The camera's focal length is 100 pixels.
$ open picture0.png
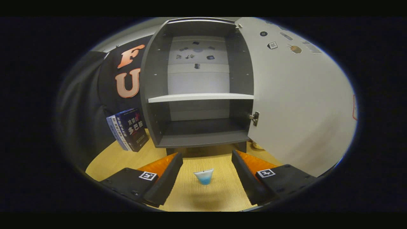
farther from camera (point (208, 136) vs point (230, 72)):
Point (230, 72).
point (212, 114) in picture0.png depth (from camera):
0.724 m.
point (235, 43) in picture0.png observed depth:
0.424 m.
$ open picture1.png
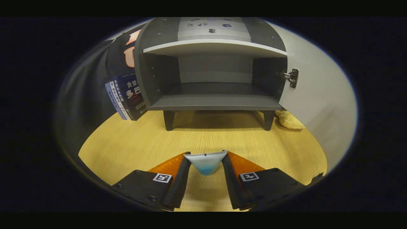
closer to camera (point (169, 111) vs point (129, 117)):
Point (169, 111).
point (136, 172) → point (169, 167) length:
0.042 m.
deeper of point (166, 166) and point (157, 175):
Point (166, 166).
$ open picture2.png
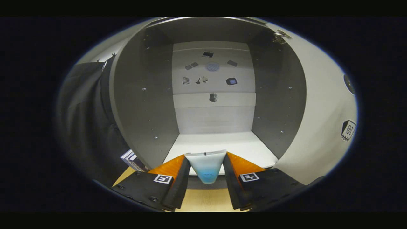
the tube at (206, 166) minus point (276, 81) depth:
-0.129 m.
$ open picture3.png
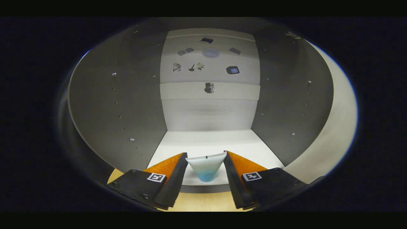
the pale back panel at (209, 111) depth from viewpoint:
0.419 m.
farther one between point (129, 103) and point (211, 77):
Point (211, 77).
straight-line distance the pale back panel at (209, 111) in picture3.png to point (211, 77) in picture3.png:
0.152 m.
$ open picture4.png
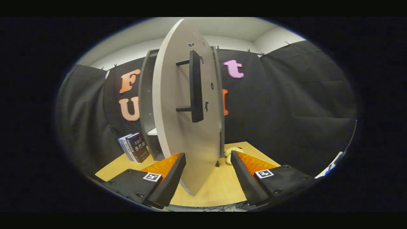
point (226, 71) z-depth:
0.867 m.
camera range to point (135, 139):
0.559 m.
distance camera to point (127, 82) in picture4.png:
0.820 m.
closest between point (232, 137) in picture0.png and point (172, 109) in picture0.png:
Point (232, 137) in picture0.png.
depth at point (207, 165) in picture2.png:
0.137 m.
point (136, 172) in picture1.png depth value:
0.072 m.
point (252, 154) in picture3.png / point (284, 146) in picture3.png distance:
0.112 m.
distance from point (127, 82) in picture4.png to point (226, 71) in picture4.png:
1.031 m.
